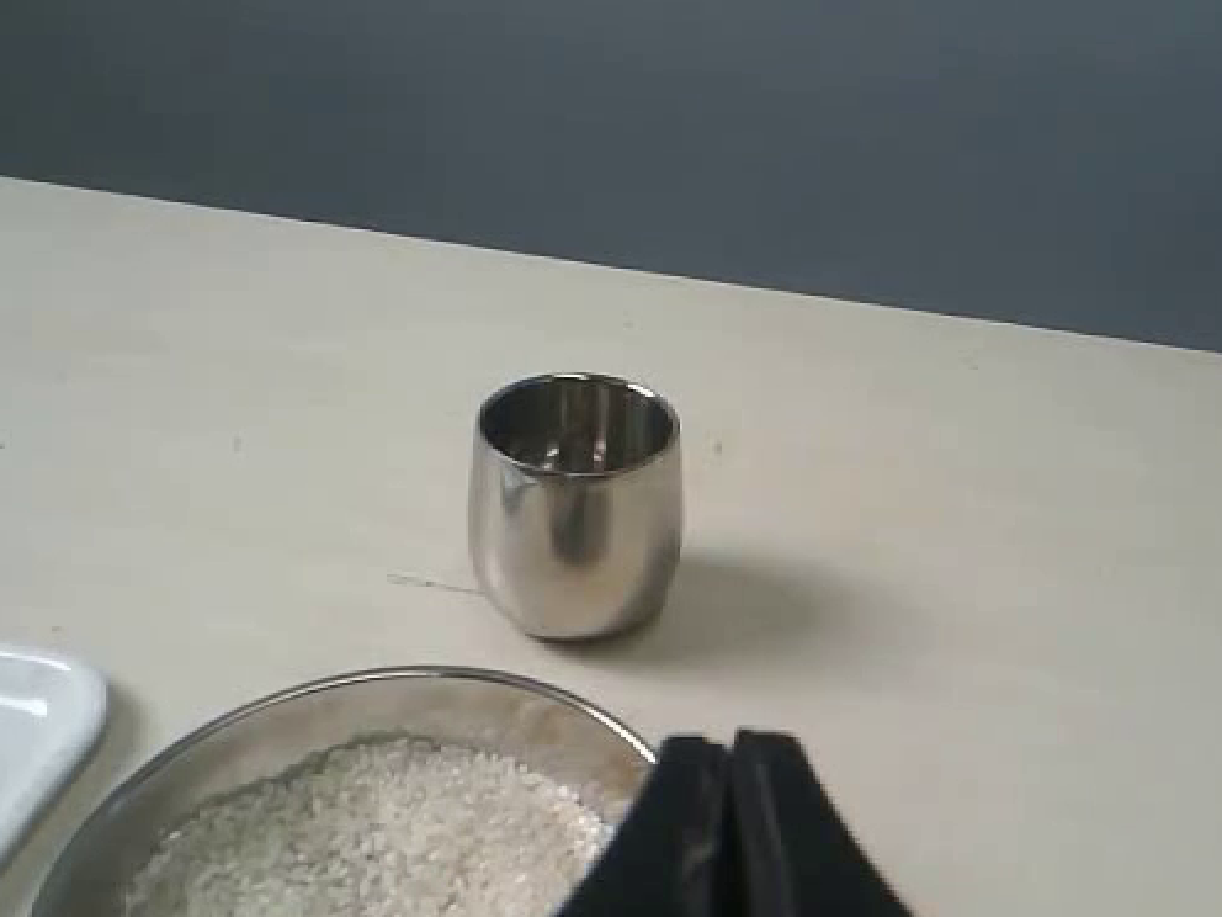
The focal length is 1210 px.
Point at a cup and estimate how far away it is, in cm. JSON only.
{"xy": [575, 501], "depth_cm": 37.7}
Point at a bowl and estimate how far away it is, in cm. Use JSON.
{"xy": [99, 866], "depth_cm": 26.4}
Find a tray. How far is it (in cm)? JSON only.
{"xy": [11, 721], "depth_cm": 36.9}
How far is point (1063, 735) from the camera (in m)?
0.407
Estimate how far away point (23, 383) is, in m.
0.537
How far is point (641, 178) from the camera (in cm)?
86.1
